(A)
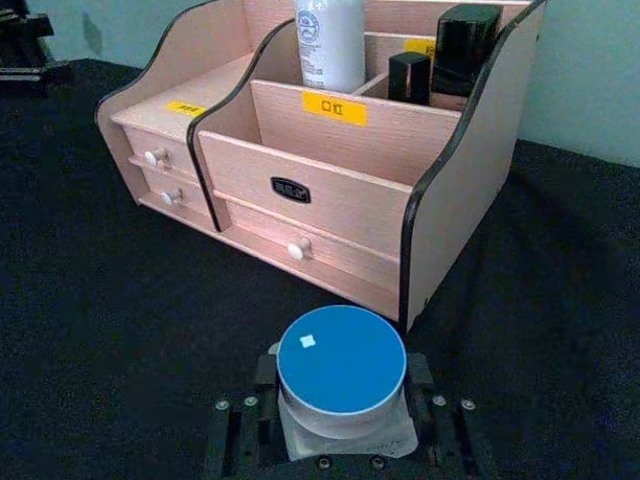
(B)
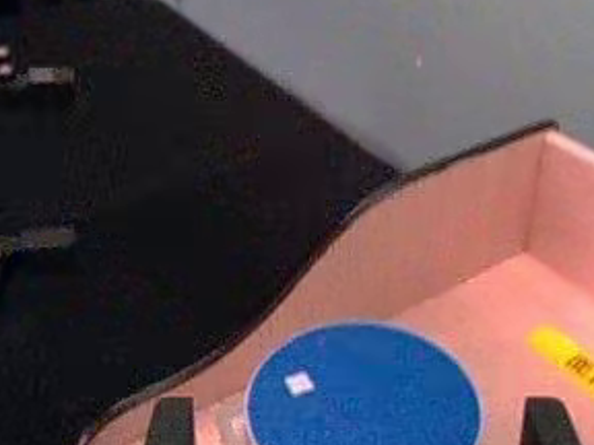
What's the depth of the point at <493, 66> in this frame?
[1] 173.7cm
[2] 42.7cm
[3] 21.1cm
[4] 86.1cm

[2] 42.7cm

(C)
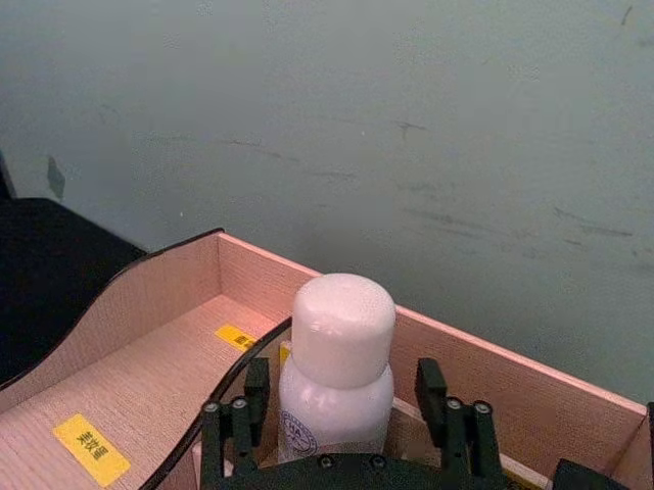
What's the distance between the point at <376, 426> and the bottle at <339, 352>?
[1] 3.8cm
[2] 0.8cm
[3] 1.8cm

[1] 3.8cm

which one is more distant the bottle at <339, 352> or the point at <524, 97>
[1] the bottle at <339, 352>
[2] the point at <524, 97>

[2] the point at <524, 97>

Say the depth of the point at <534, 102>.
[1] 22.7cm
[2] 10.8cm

[1] 22.7cm

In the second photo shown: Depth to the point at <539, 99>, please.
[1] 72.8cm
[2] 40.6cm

[2] 40.6cm

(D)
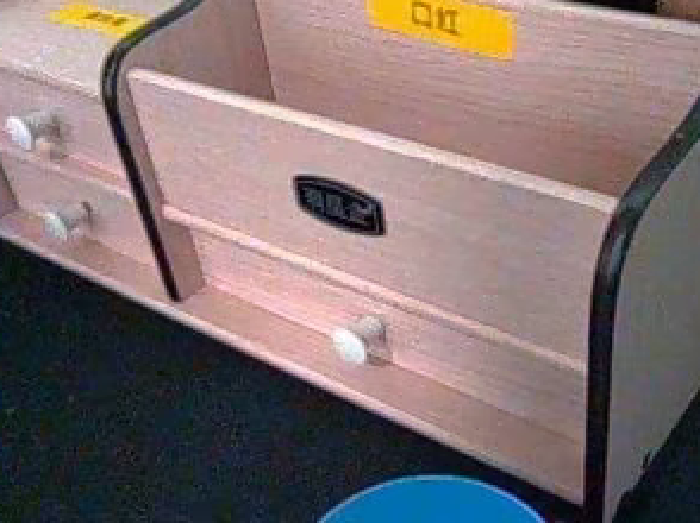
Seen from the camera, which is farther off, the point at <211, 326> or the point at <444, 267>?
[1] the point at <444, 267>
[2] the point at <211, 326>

[2] the point at <211, 326>

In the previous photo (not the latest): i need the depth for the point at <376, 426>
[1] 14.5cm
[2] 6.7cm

[1] 14.5cm

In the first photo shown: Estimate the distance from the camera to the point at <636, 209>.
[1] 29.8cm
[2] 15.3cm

[1] 29.8cm

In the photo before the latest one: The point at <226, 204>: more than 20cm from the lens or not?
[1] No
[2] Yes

[2] Yes

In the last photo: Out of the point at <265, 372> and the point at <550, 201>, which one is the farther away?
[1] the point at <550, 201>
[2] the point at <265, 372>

[2] the point at <265, 372>

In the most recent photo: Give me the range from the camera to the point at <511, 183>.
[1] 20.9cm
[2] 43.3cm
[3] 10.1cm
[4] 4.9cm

[1] 20.9cm

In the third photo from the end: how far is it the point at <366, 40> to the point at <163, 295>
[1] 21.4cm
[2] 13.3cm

[1] 21.4cm

